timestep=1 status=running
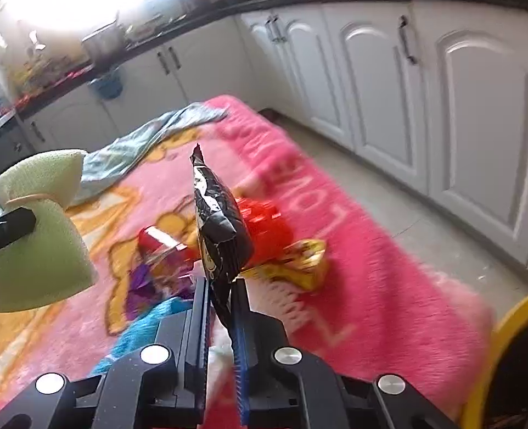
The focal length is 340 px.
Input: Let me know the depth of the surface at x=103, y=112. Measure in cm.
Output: 155.0cm
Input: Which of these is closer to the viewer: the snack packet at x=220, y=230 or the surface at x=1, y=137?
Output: The snack packet at x=220, y=230
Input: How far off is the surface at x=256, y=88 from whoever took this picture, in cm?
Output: 183.3cm
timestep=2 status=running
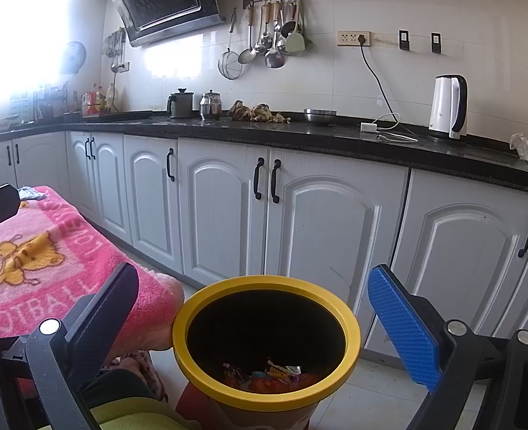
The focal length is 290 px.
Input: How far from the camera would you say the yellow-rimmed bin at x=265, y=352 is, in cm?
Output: 53.4cm
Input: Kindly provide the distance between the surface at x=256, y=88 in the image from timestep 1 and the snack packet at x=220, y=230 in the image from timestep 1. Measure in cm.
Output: 187.3cm
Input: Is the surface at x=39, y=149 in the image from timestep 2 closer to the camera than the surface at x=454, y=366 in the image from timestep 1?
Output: No
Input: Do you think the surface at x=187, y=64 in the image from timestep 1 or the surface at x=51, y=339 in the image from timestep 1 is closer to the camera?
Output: The surface at x=51, y=339 in the image from timestep 1
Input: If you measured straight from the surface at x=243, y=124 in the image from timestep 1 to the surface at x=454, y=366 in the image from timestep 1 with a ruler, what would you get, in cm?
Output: 51.8cm
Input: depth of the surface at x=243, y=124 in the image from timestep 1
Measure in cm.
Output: 60.1cm
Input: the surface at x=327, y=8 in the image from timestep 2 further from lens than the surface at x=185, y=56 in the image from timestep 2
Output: No
